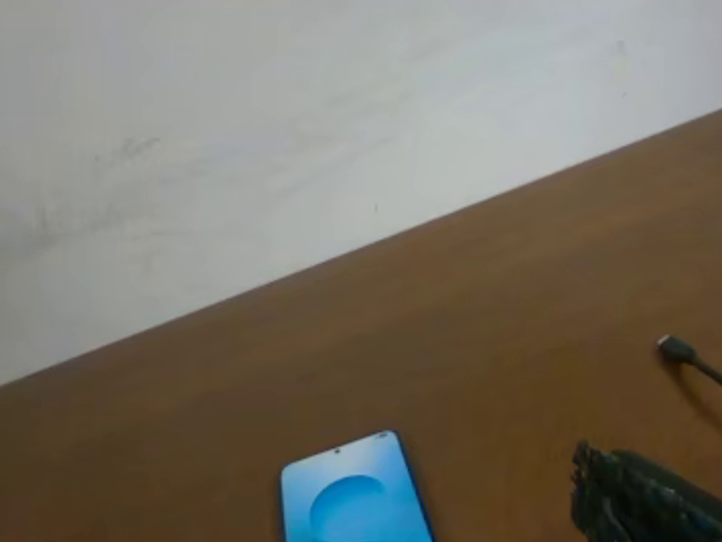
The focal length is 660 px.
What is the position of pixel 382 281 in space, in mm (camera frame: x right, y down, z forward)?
(17, 8, 580)

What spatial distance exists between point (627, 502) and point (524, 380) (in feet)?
1.08

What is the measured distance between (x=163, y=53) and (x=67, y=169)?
0.14 metres

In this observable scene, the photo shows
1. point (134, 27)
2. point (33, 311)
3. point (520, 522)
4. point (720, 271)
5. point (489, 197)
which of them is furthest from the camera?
point (489, 197)

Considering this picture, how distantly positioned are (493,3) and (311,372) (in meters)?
0.37

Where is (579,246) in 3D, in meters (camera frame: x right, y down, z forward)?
(0.169, -0.020, 0.535)

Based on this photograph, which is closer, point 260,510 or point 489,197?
point 260,510

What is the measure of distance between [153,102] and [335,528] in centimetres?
39.5

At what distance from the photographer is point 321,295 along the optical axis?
23.24 inches

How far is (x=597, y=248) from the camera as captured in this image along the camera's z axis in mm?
524

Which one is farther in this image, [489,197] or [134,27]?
[489,197]

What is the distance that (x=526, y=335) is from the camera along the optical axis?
0.45m

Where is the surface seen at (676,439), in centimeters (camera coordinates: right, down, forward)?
(15.4, 8.3, 34.4)

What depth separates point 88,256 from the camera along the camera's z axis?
601 mm

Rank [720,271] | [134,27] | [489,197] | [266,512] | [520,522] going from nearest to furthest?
1. [520,522]
2. [266,512]
3. [720,271]
4. [134,27]
5. [489,197]

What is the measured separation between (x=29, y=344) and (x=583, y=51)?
603mm

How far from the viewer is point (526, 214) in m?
0.61

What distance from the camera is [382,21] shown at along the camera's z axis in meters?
0.58

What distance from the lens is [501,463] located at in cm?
36.1

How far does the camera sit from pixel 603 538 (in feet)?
0.34

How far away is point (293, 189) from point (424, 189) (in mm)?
130

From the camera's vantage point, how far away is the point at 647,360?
0.40 meters

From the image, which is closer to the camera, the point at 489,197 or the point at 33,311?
the point at 33,311
